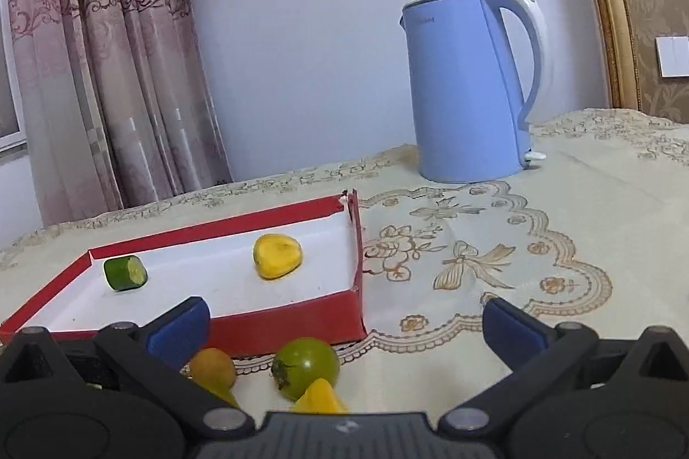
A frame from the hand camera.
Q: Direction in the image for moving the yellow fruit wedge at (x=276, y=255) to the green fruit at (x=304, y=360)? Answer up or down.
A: down
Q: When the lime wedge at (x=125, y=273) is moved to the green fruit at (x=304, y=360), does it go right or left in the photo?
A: right
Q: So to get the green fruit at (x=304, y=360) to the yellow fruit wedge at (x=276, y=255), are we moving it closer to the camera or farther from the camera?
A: farther
